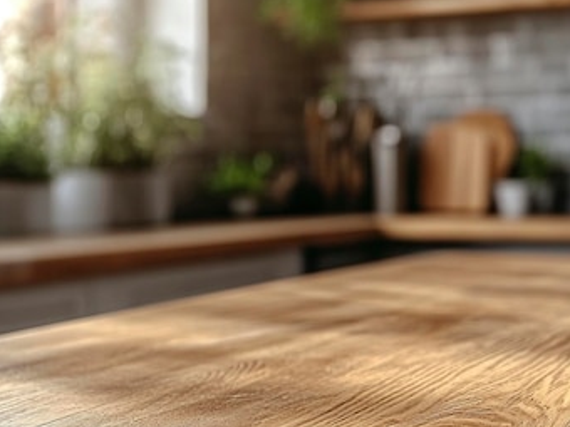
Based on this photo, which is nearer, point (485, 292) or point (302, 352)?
point (302, 352)

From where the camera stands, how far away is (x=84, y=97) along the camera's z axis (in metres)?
3.32

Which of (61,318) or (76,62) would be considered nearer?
(61,318)

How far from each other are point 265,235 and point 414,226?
0.67m

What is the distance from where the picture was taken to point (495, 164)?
4080 mm

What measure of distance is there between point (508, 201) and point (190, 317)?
106 inches

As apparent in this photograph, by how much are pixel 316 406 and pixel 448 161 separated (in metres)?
3.39

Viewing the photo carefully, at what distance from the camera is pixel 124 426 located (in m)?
0.79

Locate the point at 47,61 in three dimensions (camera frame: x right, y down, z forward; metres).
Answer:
(-0.68, -0.44, 3.17)

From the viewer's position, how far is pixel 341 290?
65.0 inches

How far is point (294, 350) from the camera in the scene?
3.63 feet

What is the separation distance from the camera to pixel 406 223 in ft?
11.7

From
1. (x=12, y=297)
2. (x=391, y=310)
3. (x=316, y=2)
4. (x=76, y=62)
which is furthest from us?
(x=316, y=2)

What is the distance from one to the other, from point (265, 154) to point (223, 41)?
47 cm

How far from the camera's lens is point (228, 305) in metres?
1.49

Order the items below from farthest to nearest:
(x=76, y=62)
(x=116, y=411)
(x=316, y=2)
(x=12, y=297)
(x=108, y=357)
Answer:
(x=316, y=2) > (x=76, y=62) > (x=12, y=297) > (x=108, y=357) > (x=116, y=411)

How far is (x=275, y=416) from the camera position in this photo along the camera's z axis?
0.81 meters

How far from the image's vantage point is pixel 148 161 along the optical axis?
135 inches

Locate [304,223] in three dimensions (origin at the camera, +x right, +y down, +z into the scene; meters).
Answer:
(0.06, 0.03, 3.55)

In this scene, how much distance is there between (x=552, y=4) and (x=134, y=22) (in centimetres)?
147

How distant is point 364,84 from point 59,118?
1.56m

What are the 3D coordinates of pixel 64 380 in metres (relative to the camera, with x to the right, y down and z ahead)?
(-0.19, 0.15, 0.97)

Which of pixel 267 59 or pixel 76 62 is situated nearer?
pixel 76 62
